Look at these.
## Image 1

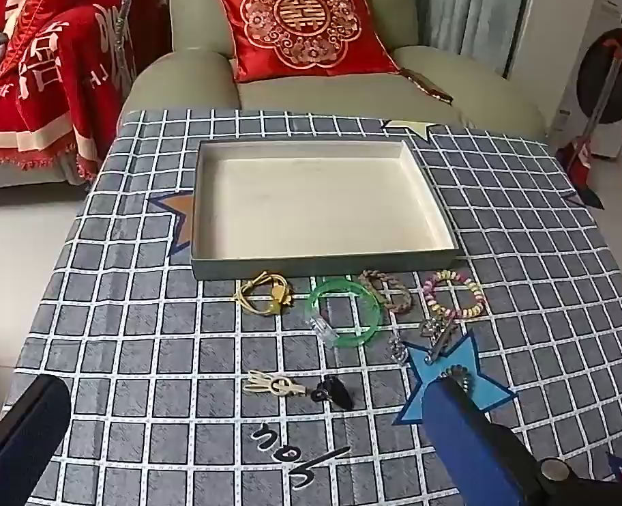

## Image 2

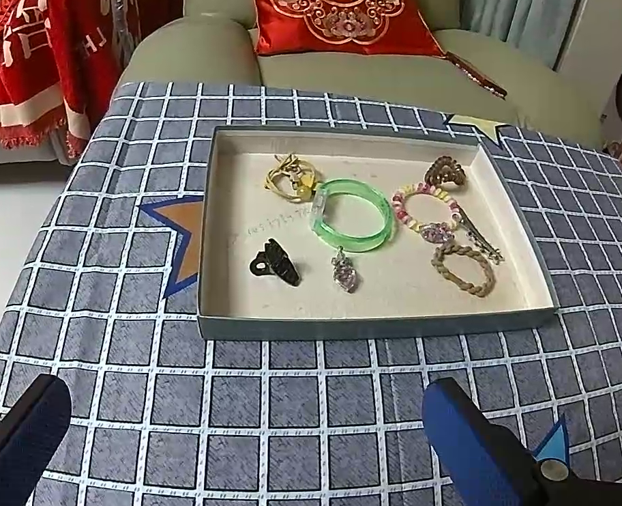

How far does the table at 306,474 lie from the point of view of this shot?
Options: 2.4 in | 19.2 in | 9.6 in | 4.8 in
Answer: 9.6 in
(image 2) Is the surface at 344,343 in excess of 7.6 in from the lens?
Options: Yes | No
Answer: Yes
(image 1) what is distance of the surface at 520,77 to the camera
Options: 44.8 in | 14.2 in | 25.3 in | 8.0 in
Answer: 44.8 in
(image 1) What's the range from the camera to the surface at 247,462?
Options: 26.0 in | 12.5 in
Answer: 12.5 in
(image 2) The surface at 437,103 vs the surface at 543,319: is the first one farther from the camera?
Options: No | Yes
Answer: Yes
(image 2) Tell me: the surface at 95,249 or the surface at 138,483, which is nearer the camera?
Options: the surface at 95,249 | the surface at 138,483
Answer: the surface at 138,483
